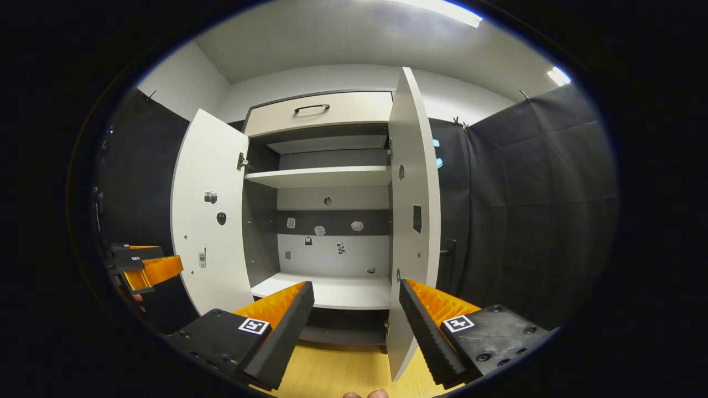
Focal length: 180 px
Point (x=376, y=85) is further than point (x=372, y=106) by how much, in m? Roughly is fine.
=> 0.57
Point (x=489, y=292) is further than point (x=435, y=277) by how much, in m? Roughly is fine.
=> 0.43
Please estimate how far point (x=356, y=334) lies from point (x=376, y=85). [m] Roughly is fine.
=> 1.62
Tell me the distance between point (x=374, y=302) and point (x=372, y=106). [m] Roughly is fine.
=> 0.68
How far are point (x=489, y=292) and point (x=435, y=277) from each other, in m? Roughly is fine.
=> 0.87
Can you tell how far point (x=374, y=302) is from the camera, in m? Roughly is fine.
=> 0.47
Estimate the distance from the camera to point (x=356, y=334). [m] Roughly is fine.
=> 0.47
